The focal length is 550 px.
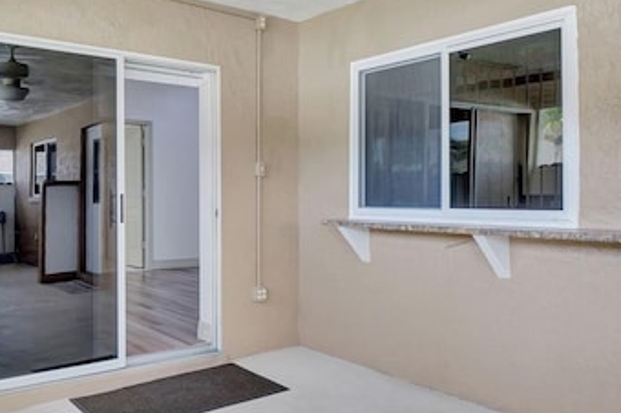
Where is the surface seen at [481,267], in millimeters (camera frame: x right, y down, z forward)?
(933, 344, 3309)

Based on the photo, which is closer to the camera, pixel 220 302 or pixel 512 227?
pixel 512 227

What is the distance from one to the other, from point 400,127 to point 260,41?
1231mm

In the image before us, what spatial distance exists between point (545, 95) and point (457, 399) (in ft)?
5.73

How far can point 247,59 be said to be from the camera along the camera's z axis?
4.01 meters

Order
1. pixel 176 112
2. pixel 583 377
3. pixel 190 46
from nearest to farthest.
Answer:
pixel 583 377
pixel 190 46
pixel 176 112

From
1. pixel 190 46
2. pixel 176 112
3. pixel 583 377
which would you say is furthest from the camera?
pixel 176 112

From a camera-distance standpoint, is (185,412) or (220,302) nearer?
(185,412)

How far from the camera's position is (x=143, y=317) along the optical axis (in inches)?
189

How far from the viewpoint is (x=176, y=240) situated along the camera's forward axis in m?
7.74

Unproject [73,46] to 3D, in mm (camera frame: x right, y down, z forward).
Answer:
(-1410, -953, 3098)

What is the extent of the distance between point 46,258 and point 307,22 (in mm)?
2575

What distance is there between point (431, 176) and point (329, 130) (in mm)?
904

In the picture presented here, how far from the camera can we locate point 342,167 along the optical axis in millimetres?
4043

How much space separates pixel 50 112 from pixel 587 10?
9.63 feet

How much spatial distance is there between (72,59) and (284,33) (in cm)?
168

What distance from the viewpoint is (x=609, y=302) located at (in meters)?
2.84

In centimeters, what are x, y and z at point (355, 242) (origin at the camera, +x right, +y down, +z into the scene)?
(28, 24, 388)

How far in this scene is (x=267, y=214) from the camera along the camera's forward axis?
4.14m

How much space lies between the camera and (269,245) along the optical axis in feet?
13.6

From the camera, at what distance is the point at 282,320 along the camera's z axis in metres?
4.24

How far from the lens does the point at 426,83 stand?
3616 millimetres

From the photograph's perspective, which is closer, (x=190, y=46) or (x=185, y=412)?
(x=185, y=412)
